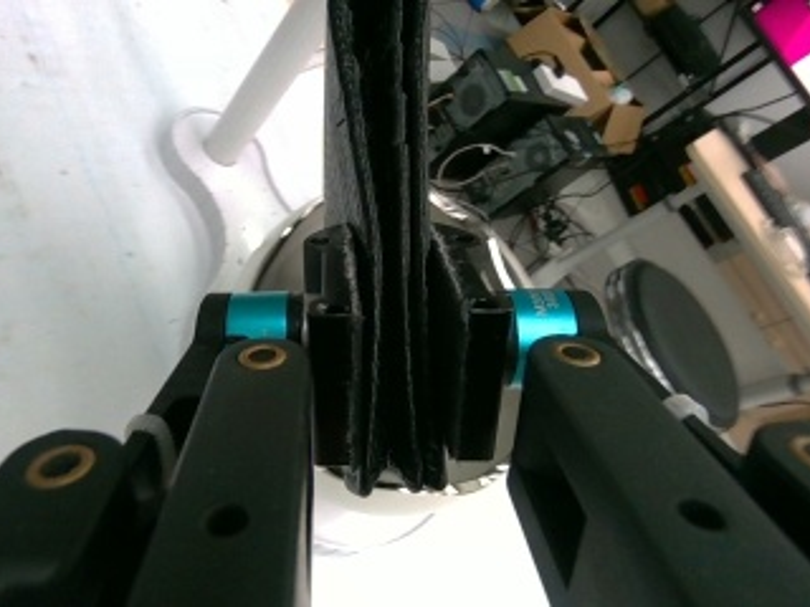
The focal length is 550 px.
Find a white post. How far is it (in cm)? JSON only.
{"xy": [297, 39], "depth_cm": 24.3}
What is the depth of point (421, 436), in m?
0.096
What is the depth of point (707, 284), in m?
1.576
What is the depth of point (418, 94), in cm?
8.6
